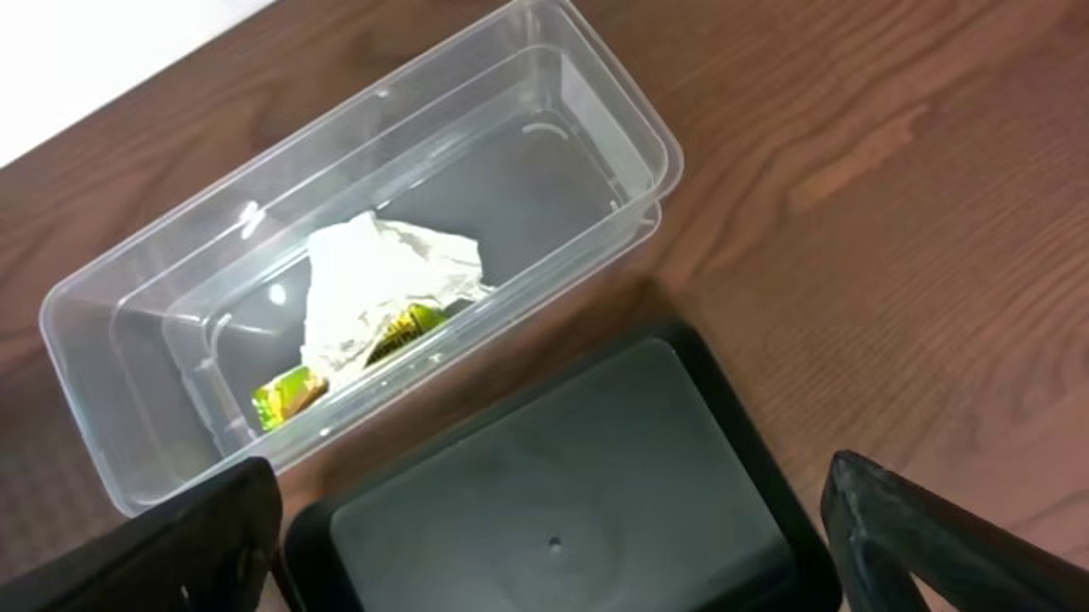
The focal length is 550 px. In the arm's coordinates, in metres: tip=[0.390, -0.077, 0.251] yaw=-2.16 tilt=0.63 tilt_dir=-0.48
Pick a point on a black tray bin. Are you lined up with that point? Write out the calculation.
Black tray bin: at (562, 493)
Going straight down, the gripper lands at: (573, 440)
Gap right in the image ~ -0.007 m
Gap up in the image ~ -0.032 m
Image right, in the arm's axes = (cos(yaw), sin(yaw)) = (cos(-2.16), sin(-2.16)) = (-0.556, -0.831)
Image up, in the arm's axes = (-sin(yaw), cos(yaw)) = (0.831, -0.556)
Move = gap right * image right + gap up * image up = -0.007 * (-0.556, -0.831) + (-0.032) * (0.831, -0.556) = (-0.023, 0.024) m
New position = tip + move = (0.390, -0.077) + (-0.023, 0.024) = (0.367, -0.053) m
Length of the move = sqrt((-0.023)**2 + 0.024**2) = 0.033 m
Lined up (within 0.02 m)? 0.033 >= 0.02, so no
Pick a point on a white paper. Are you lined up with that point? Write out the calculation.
White paper: at (383, 279)
Going straight down, the gripper lands at: (573, 440)
Gap right in the image ~ -0.119 m
Gap up in the image ~ 0.099 m
Image right, in the arm's axes = (cos(yaw), sin(yaw)) = (cos(-2.16), sin(-2.16)) = (-0.556, -0.831)
Image up, in the arm's axes = (-sin(yaw), cos(yaw)) = (0.831, -0.556)
Move = gap right * image right + gap up * image up = -0.119 * (-0.556, -0.831) + 0.099 * (0.831, -0.556) = (0.148, 0.044) m
New position = tip + move = (0.390, -0.077) + (0.148, 0.044) = (0.538, -0.033) m
Length of the move = sqrt(0.148**2 + 0.044**2) = 0.154 m
Lined up (within 0.02 m)? 0.154 >= 0.02, so no
